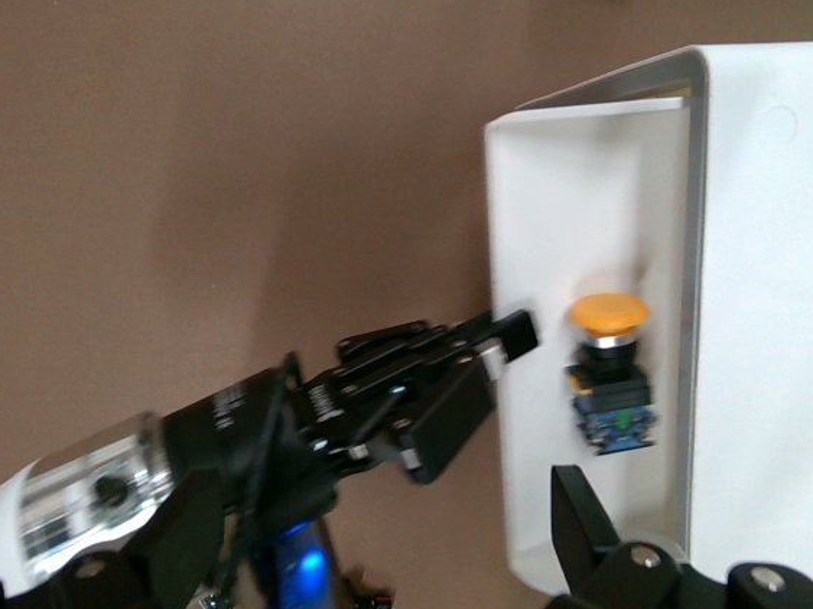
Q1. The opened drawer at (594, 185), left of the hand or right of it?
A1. right

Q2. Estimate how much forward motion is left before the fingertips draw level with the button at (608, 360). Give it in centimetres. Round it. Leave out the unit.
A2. 13

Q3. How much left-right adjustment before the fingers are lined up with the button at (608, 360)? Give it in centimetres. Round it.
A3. 11 to the right

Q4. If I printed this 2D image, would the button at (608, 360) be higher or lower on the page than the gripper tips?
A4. higher

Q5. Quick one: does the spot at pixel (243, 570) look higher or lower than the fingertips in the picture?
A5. lower

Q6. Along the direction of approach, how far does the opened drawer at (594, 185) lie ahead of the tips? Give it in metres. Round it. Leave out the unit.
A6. 0.12

